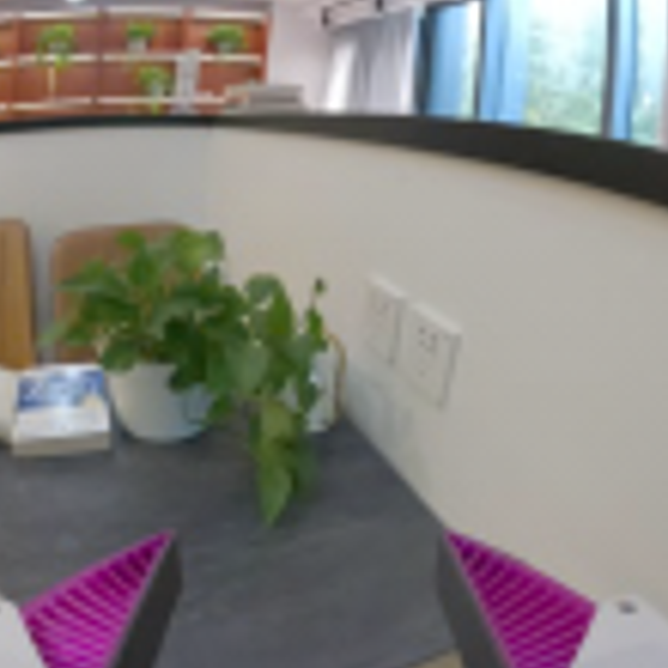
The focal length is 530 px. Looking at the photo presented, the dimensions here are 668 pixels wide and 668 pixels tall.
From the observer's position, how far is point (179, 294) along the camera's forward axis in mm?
598

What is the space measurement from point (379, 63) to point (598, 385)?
164.12 inches

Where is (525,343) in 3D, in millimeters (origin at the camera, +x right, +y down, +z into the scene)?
(172, 8, 457)

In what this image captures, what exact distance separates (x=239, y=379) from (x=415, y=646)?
32.3cm

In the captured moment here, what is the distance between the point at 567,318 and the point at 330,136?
20.88 inches

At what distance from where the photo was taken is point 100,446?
642mm

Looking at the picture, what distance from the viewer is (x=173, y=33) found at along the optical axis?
407.7 centimetres

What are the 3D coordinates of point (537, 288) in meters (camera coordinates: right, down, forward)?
(0.177, -0.039, 0.437)

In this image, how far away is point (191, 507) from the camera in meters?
0.574

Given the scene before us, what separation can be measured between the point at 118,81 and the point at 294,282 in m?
4.166

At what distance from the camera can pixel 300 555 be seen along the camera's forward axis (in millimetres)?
527

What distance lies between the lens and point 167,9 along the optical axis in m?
3.889

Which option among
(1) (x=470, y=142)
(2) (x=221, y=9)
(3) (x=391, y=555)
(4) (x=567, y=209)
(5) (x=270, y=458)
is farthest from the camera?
(2) (x=221, y=9)

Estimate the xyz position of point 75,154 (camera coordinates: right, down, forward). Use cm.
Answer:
(-77.9, -55.0, 141.9)

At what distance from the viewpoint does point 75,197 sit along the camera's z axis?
1.462 metres

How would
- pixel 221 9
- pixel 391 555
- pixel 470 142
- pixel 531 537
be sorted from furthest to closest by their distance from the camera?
pixel 221 9 → pixel 391 555 → pixel 470 142 → pixel 531 537

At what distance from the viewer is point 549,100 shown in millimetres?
2562

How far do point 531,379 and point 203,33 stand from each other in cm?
481.6

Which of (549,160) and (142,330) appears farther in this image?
(142,330)

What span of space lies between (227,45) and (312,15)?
2.794 feet

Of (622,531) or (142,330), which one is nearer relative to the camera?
(622,531)

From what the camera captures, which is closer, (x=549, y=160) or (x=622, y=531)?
(x=622, y=531)

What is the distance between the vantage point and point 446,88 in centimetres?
344.5
